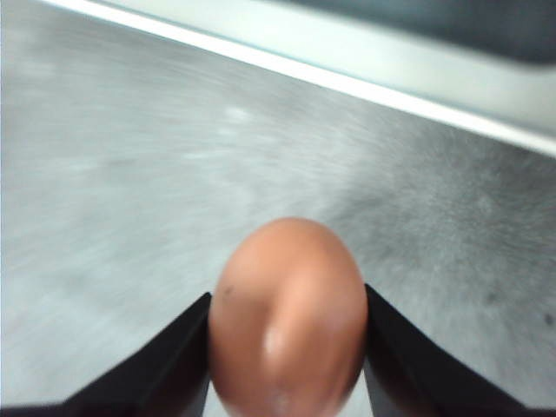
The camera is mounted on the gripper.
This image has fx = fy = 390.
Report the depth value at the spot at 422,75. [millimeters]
Somewhere near 136 millimeters.
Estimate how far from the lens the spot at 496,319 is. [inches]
The depth is 6.7 inches.
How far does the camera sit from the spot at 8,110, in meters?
Looks like 0.228 meters.
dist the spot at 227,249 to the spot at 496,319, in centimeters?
It comes to 12.5 centimeters.
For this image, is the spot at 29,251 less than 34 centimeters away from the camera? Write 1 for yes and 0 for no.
1
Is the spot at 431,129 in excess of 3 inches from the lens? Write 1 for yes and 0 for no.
1
